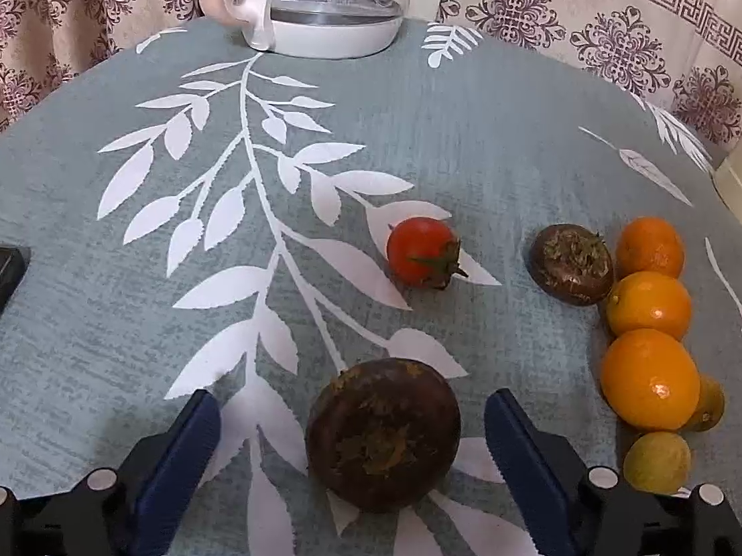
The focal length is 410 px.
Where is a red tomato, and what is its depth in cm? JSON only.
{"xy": [421, 246], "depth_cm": 14.8}
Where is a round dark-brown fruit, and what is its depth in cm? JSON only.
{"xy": [385, 425], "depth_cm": 9.9}
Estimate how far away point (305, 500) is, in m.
0.11
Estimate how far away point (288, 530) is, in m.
0.10
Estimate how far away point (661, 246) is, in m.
0.15
